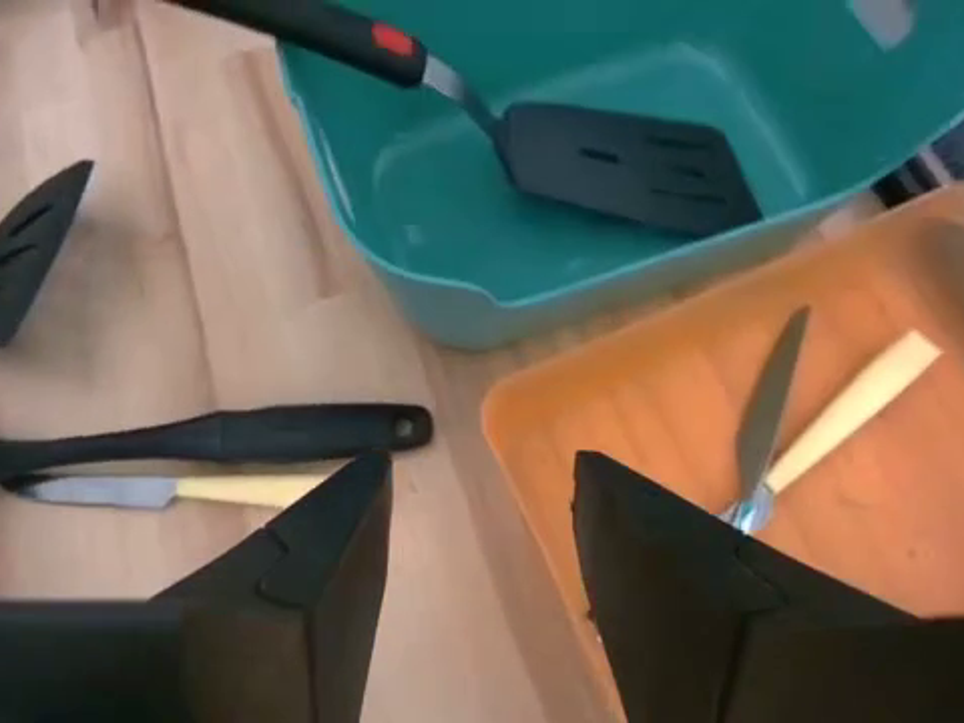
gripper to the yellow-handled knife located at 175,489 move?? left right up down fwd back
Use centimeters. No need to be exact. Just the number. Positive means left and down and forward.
[15, 13, 20]
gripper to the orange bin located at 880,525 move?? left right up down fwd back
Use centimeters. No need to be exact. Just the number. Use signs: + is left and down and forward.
[-20, 12, 16]
